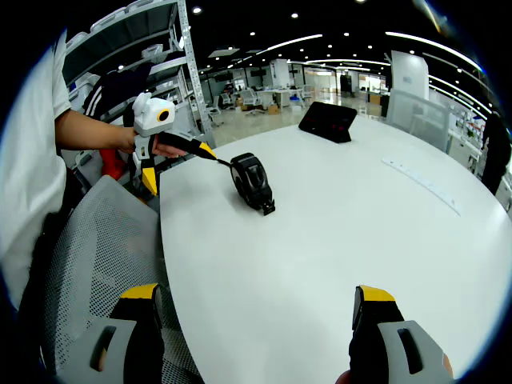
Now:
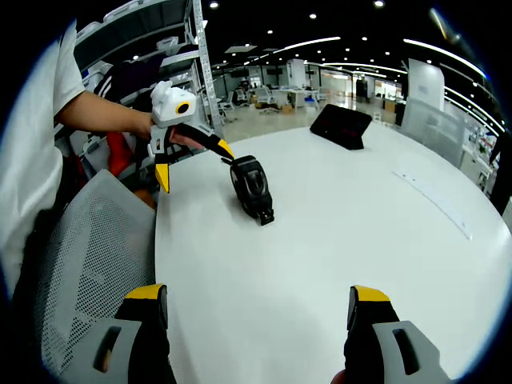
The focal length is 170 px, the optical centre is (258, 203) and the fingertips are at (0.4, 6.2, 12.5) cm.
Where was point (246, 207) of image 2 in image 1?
[248, 200]
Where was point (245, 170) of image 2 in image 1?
[245, 165]
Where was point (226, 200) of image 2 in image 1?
[228, 196]
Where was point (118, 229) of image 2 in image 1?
[125, 231]
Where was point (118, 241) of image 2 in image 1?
[126, 243]
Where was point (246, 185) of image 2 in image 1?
[247, 179]
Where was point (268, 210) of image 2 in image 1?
[269, 201]
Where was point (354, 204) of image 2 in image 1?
[348, 191]
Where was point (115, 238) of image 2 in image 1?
[122, 241]
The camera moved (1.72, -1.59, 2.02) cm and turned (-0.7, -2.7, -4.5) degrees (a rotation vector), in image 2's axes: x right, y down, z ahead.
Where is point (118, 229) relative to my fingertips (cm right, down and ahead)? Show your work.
In image 1: (125, 231)
Lens distortion: too large to triangulate
Depth ≈ 21.8 cm
Right of the camera ≈ -24.1 cm
Down from the camera ≈ 4.4 cm
From the fingertips = (right, down, depth) − fingertips = (-24.1, 4.4, 21.8) − (0.4, 6.2, 12.5) = (-24.5, -1.8, 9.3) cm
Would the fingertips close on that exact spot? no
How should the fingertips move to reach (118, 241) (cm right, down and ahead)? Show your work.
In image 1: (126, 243)
Lens distortion: too large to triangulate
Depth ≈ 20.6 cm
Right of the camera ≈ -23.1 cm
Down from the camera ≈ 6.2 cm
From the fingertips = (right, down, depth) − fingertips = (-23.1, 6.2, 20.6) − (0.4, 6.2, 12.5) = (-23.5, 0.0, 8.1) cm
Would the fingertips close on that exact spot? no
